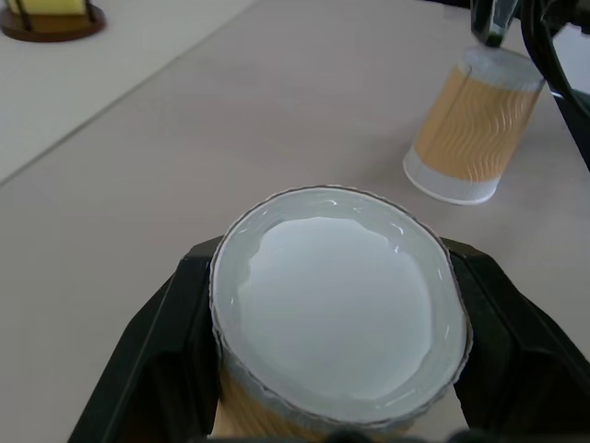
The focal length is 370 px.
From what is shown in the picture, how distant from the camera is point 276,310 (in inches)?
2.64

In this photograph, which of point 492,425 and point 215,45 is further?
point 215,45

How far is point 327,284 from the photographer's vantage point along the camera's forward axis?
0.071 metres

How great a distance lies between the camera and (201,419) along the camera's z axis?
0.210ft

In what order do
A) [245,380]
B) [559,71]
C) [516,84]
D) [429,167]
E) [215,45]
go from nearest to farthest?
[245,380]
[559,71]
[516,84]
[429,167]
[215,45]

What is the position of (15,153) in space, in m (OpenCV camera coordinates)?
(-0.191, -0.048, 0.243)

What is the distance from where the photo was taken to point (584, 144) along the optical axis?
0.328 m

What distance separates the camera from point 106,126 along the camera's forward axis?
275 mm

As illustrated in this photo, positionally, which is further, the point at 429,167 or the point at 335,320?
the point at 429,167

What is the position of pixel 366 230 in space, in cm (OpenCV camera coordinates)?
(1.5, 0.1, 7.9)

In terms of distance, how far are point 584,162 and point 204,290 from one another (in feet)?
1.193

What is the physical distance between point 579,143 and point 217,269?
388 millimetres

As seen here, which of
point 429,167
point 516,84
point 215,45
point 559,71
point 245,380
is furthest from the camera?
point 215,45

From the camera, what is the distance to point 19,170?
233 millimetres

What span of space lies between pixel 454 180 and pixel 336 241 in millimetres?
200

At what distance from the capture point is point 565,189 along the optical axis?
0.278 metres

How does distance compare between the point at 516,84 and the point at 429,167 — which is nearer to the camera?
the point at 516,84

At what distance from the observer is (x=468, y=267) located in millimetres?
71

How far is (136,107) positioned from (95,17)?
0.191 metres

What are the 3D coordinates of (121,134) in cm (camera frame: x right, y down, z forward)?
(-13.0, -6.7, 27.0)

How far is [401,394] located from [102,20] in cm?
49.3

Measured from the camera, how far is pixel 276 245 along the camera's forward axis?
0.075m

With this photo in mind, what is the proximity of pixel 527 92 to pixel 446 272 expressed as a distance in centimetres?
19.4
